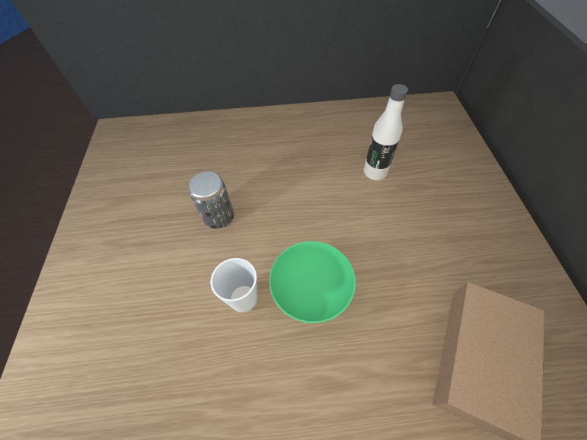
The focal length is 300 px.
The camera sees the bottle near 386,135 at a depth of 25.2 inches.
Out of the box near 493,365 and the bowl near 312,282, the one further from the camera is the bowl.
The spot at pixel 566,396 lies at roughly 19.5 inches from the camera.
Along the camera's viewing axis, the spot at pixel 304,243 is 24.0 inches out.
